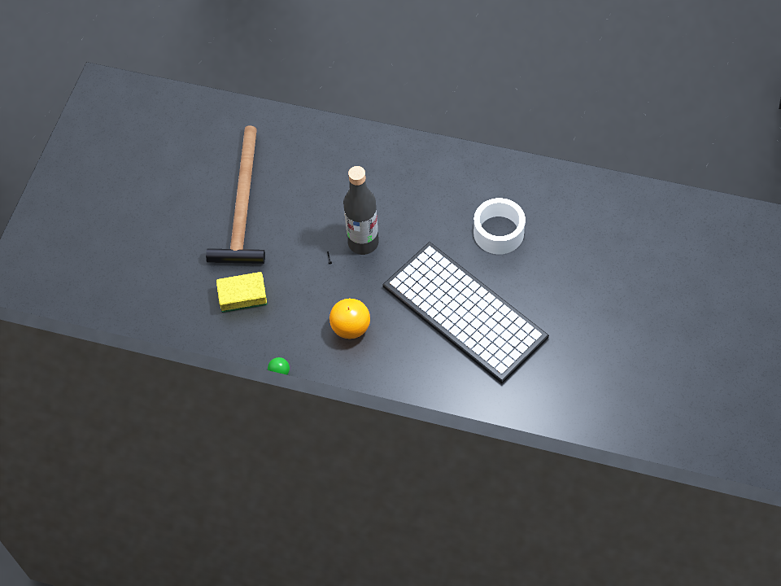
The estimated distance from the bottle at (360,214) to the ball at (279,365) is 0.31 metres.
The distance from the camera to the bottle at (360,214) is 2.59 metres.
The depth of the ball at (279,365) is 2.55 metres.
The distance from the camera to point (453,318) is 2.62 metres.
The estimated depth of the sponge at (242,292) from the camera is 2.64 metres.
